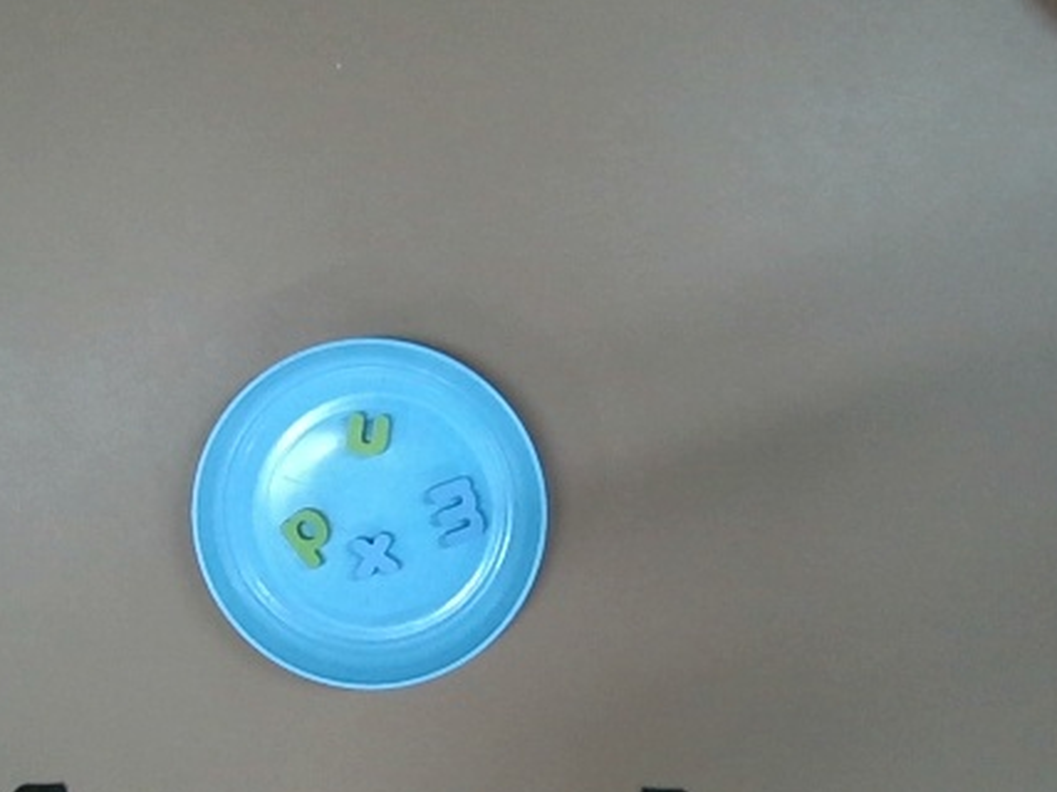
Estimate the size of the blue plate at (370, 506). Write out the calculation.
Actual size ≈ 20.0 cm
Opposite edges: (194, 513), (545, 513)
Apparent size = 545 - 194 = 351 px
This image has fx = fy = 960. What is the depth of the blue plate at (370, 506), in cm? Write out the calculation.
Distance from the camera = focal length · actual size / apparent size = 960 · 20.0 / 351 = 54.7 cm
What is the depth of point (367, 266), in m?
0.552
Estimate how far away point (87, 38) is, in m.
0.537
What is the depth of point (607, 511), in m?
0.568
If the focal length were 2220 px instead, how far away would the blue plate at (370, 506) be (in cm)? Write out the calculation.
Distance from the camera = focal length · actual size / apparent size = 2220 · 20.0 / 351 = 126.5 cm
